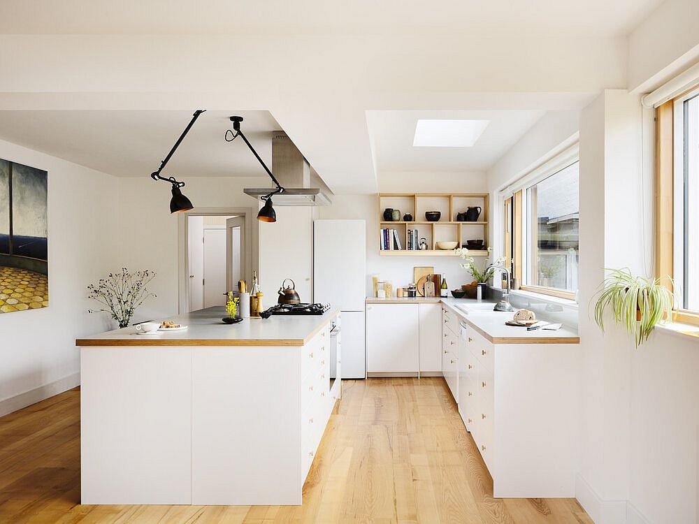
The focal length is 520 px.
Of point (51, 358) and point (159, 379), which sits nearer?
point (159, 379)

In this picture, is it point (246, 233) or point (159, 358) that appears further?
point (246, 233)

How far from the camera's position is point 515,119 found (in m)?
3.95

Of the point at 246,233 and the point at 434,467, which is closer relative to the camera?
the point at 434,467

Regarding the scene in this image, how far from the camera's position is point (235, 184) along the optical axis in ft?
20.4

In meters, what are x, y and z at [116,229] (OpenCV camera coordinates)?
(-2.82, -0.39, 6.24)

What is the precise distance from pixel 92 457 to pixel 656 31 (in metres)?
3.41

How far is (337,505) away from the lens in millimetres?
2727

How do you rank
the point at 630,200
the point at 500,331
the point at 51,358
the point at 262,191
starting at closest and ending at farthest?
1. the point at 630,200
2. the point at 500,331
3. the point at 262,191
4. the point at 51,358

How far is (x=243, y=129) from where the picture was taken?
13.0 feet

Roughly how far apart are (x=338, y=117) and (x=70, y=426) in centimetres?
326

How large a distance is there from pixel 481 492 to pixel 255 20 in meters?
2.70

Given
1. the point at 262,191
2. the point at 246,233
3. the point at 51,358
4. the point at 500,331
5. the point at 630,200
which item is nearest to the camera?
the point at 630,200

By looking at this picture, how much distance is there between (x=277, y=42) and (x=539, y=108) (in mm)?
1392

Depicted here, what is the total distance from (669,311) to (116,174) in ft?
18.8

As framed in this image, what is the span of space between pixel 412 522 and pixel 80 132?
3779 millimetres

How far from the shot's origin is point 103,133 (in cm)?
421

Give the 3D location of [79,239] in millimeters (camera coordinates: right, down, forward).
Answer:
(-2885, -243, 5508)

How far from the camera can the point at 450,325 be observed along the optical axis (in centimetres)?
498

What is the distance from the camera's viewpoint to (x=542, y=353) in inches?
110

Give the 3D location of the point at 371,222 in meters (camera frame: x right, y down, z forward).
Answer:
(0.27, -0.49, 6.34)

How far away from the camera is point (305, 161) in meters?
4.09

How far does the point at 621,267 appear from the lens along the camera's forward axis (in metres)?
2.47
